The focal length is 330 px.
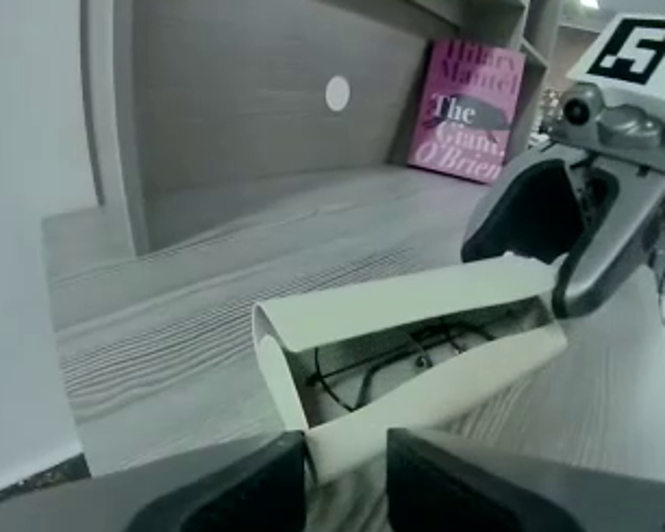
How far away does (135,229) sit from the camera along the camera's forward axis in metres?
0.209

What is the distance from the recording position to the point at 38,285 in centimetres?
28.1

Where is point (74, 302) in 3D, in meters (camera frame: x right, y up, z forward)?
(-0.156, -0.022, 0.169)

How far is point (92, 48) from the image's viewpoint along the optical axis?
217 millimetres

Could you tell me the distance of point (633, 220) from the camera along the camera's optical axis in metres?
0.120

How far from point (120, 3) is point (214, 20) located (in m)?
0.181

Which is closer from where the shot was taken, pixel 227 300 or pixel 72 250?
pixel 227 300

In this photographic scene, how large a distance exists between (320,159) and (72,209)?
32.7 centimetres

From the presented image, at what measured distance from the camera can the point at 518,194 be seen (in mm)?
206

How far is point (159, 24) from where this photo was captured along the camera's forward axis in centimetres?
24.9

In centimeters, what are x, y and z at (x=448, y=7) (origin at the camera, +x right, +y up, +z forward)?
(20.7, 46.5, 47.6)

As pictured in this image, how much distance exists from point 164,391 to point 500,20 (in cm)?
71.8

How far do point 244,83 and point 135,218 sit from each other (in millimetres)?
224

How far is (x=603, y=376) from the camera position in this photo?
0.534 ft

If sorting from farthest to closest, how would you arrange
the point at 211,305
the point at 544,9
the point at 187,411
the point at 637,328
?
the point at 544,9
the point at 637,328
the point at 211,305
the point at 187,411

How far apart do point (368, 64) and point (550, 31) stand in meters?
0.542

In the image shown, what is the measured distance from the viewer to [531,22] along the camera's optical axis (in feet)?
1.969

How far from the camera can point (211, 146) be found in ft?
1.145

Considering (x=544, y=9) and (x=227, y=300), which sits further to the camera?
(x=544, y=9)

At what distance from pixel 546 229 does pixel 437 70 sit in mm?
429

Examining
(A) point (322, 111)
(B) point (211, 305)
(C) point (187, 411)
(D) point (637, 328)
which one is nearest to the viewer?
(C) point (187, 411)

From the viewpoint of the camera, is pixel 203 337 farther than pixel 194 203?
No

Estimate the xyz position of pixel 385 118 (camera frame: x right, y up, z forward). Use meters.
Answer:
(0.090, 0.253, 0.525)
